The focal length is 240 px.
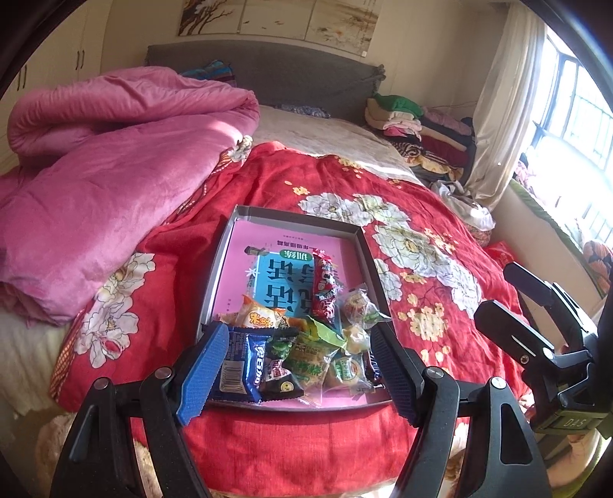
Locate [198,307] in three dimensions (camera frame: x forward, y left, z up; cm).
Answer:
(27.0, 12.8, -5.6)

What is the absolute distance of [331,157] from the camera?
0.714m

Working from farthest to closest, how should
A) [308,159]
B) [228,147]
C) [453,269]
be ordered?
[308,159], [228,147], [453,269]

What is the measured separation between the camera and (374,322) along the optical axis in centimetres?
27.4

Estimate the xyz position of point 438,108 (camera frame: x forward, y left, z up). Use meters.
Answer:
(1.676, -1.343, 1.515)

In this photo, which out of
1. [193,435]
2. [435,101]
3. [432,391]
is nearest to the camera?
[432,391]

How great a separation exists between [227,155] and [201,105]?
0.303m

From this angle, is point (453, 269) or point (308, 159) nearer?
point (453, 269)

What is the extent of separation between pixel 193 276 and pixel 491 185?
200.4cm

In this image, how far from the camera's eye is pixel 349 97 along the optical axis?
1.658 m

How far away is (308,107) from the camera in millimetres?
1600

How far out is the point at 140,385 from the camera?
0.066 meters

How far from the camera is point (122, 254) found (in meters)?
0.261

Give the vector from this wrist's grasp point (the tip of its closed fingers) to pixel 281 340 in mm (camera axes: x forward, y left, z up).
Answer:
(82, 19, -38)

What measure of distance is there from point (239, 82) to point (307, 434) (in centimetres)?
219.2

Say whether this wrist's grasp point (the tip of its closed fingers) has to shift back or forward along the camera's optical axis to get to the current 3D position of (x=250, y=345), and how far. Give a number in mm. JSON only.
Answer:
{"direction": "forward", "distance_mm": 54}

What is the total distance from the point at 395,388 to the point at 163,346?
24.1 cm

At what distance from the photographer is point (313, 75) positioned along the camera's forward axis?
5.028 feet

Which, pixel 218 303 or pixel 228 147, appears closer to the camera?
pixel 218 303

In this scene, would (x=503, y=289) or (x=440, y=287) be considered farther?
(x=503, y=289)

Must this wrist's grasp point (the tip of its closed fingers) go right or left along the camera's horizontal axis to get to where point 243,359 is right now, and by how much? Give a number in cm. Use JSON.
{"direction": "left", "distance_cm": 4.6}

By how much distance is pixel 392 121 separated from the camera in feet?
4.712

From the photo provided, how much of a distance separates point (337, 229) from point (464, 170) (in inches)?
70.89

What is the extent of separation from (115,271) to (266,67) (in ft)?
6.634

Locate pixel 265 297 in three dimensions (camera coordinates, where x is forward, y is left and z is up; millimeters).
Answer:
(298, 46, -45)

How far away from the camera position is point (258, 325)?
0.226m

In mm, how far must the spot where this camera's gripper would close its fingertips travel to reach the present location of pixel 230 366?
86
